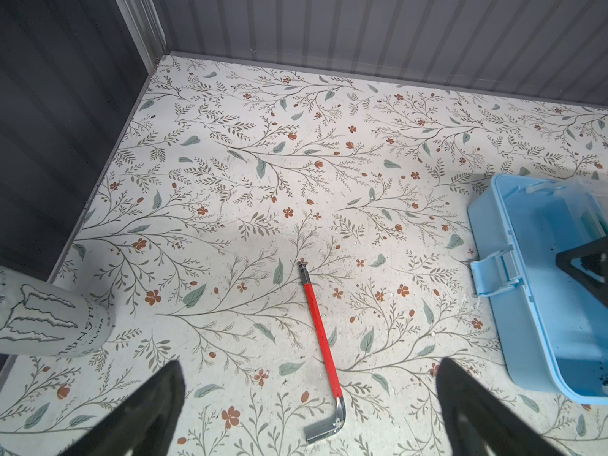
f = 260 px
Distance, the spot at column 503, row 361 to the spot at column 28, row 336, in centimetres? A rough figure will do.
50 cm
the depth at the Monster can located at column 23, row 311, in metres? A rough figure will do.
0.20 m
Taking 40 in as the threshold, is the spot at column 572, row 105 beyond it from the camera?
nope
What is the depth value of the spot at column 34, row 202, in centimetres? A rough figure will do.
35 cm
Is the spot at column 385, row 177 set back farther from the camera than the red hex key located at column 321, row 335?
yep
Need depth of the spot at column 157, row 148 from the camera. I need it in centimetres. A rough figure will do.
43 cm
